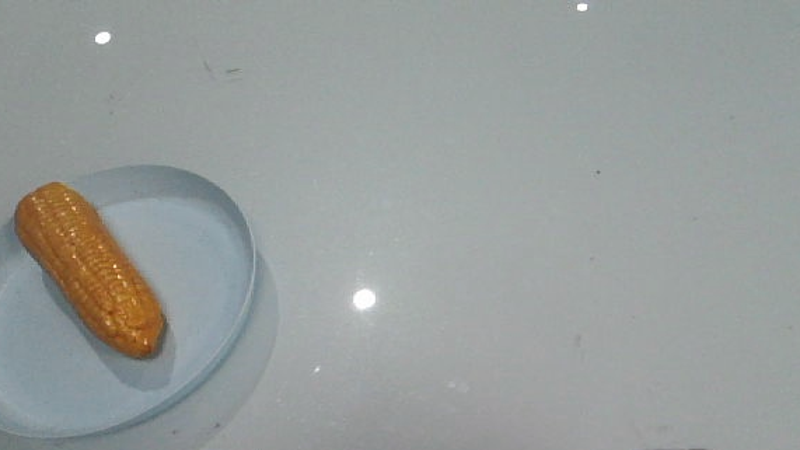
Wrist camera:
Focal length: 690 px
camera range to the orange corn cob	39.8 centimeters
